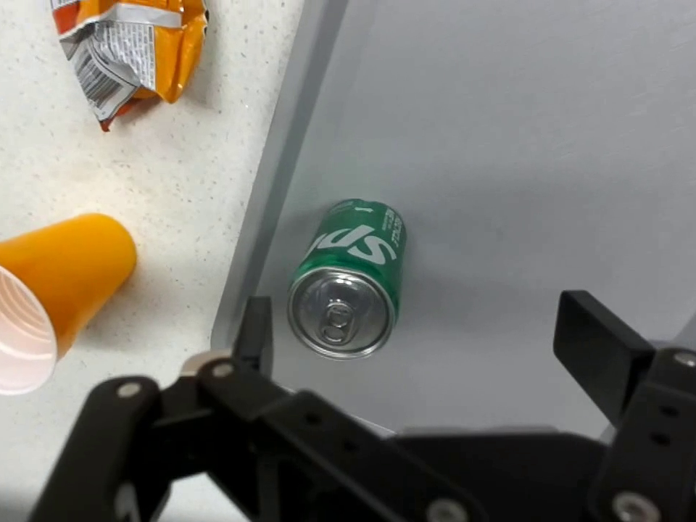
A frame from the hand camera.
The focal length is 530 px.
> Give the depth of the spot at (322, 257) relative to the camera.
It's 10.3 in away.
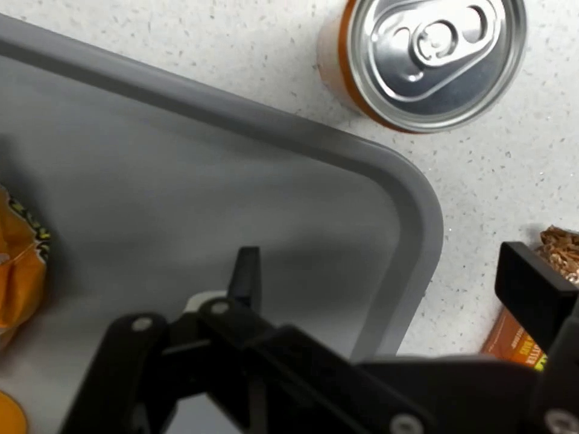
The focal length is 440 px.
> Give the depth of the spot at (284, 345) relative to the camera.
It's 3.7 in away.
